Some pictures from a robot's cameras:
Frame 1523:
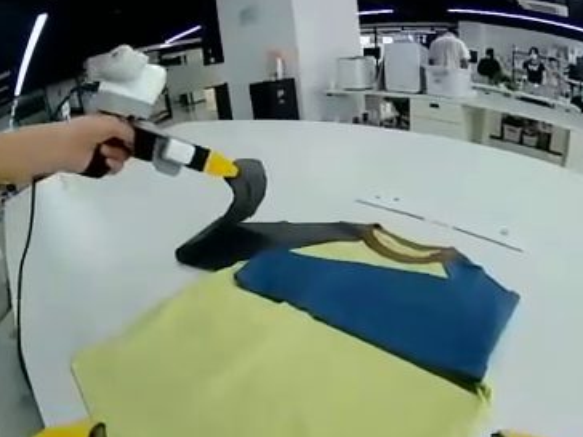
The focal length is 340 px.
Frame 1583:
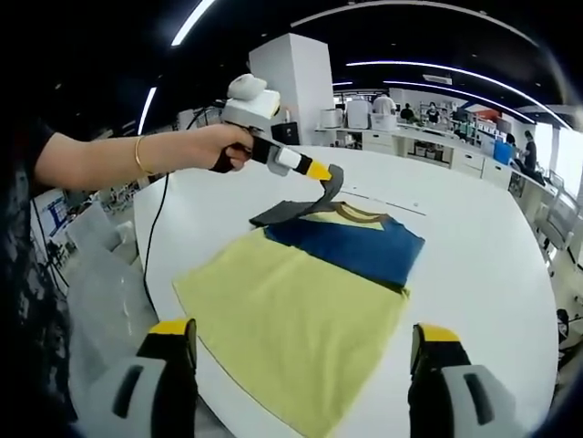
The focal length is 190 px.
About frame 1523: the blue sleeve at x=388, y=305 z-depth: 13.3 inches
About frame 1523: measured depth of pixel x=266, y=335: 12.5 inches
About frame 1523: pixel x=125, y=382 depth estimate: 10.8 inches
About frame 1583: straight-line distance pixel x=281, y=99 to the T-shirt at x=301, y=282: 112.3 inches
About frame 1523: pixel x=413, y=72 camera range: 84.0 inches
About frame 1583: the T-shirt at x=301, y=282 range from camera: 11.8 inches
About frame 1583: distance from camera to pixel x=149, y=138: 6.4 inches
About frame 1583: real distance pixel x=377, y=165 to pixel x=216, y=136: 29.7 inches
